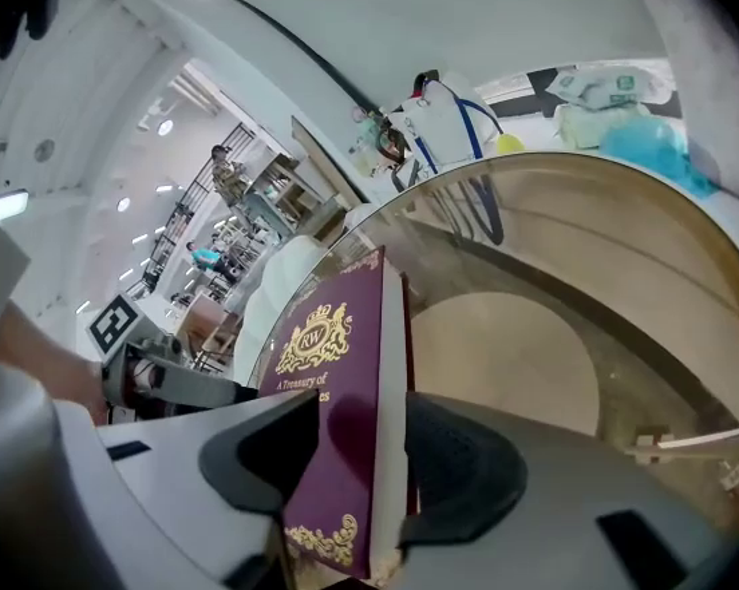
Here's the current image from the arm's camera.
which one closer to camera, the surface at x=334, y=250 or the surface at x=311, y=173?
The surface at x=334, y=250
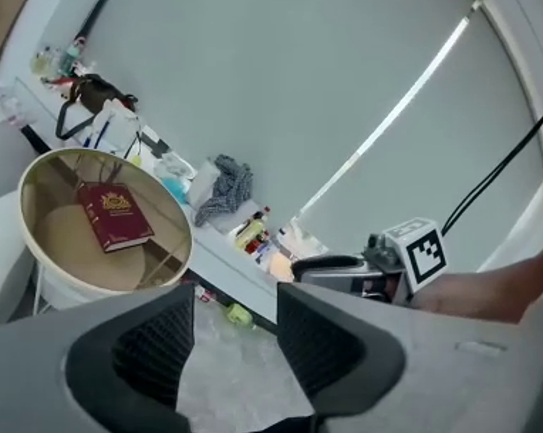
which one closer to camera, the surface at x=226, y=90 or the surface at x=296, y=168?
The surface at x=226, y=90
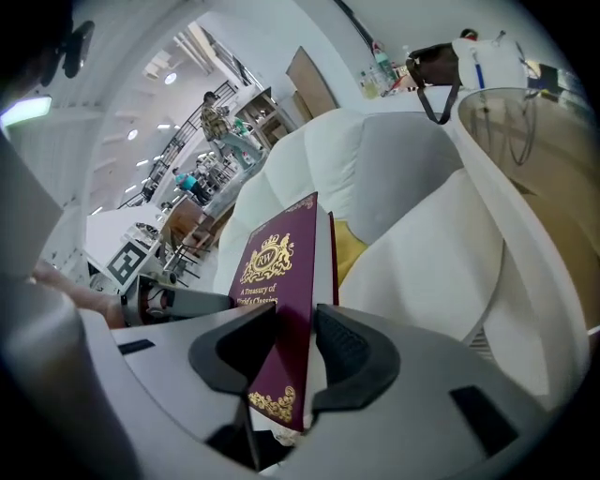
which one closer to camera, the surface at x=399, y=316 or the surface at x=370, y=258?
The surface at x=399, y=316
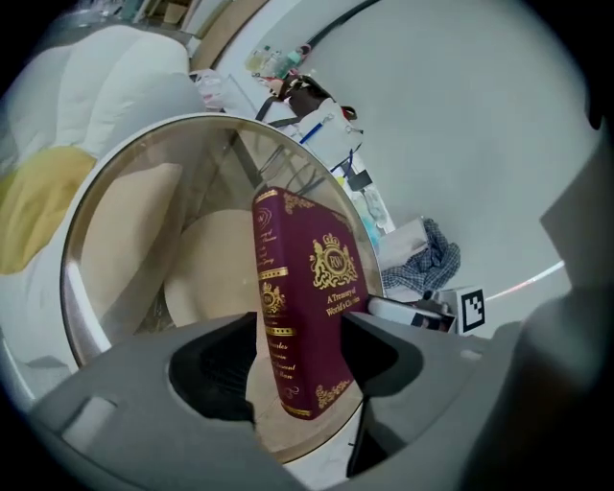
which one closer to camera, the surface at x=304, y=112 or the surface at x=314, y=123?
The surface at x=314, y=123
